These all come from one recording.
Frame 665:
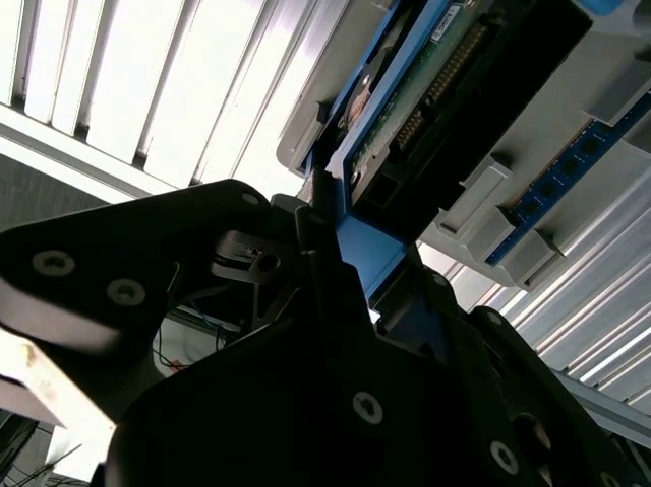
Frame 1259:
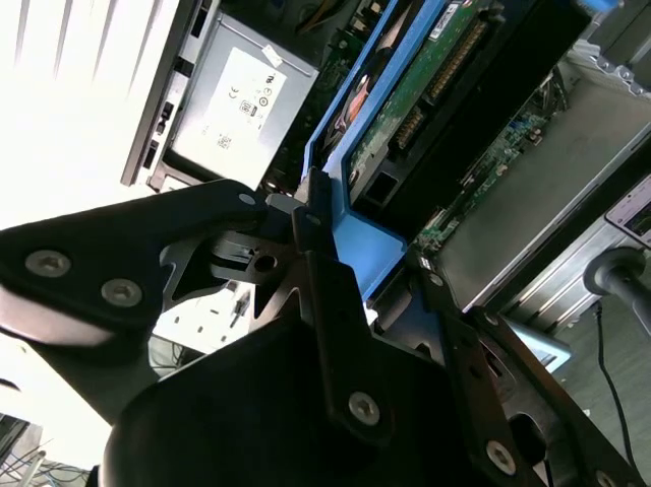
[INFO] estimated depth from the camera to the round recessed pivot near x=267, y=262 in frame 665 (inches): 4.3
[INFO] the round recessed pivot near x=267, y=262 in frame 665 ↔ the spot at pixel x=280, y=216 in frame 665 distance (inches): 0.5
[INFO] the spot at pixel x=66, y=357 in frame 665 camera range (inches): 2.6
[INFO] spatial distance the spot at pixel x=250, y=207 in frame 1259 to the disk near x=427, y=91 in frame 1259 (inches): 2.3
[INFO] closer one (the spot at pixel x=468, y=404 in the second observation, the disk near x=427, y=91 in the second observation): spot at pixel x=468, y=404 in the second observation
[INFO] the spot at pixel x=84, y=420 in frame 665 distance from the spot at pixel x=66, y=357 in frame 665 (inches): 0.4
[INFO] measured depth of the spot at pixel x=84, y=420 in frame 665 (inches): 2.5
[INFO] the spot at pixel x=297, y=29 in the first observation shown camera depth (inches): 8.9
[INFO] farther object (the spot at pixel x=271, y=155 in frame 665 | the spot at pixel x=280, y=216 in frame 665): spot at pixel x=271, y=155 in frame 665
